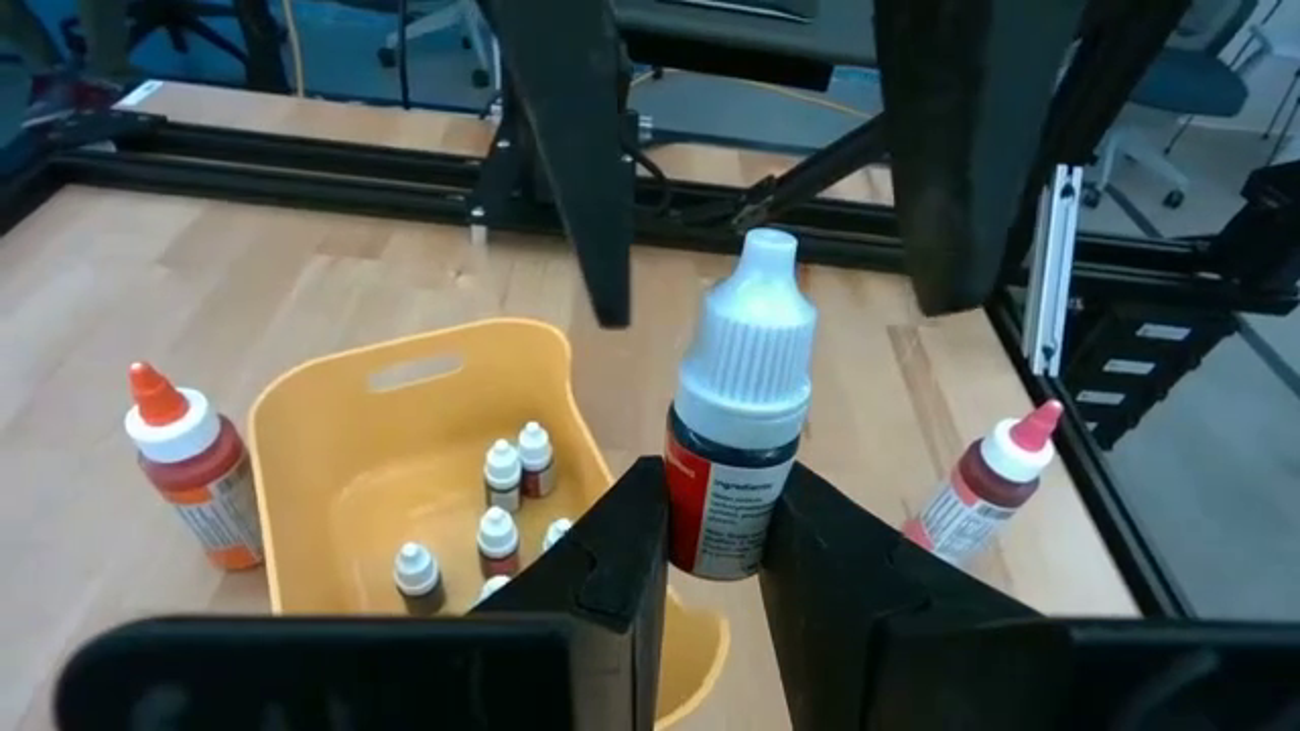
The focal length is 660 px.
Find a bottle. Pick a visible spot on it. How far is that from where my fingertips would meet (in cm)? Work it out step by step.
Where the fingertips would meet: pixel (717, 487), depth ≈ 11.0 cm
Bottle: pixel (738, 409), depth ≈ 8.2 cm
Forward = object depth - fingertip depth = 8.2 - 11.0 = -2.8 cm
Right of the fingertips ≈ 0.0 cm
Down from the fingertips ≈ -1.5 cm
Distance = √(forward² + right² + down²) = √((-2.8)² + 0.0² + (-1.5)²) = 3.2 cm
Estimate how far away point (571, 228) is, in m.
0.08
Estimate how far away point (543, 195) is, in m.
0.50
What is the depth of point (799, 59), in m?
0.75
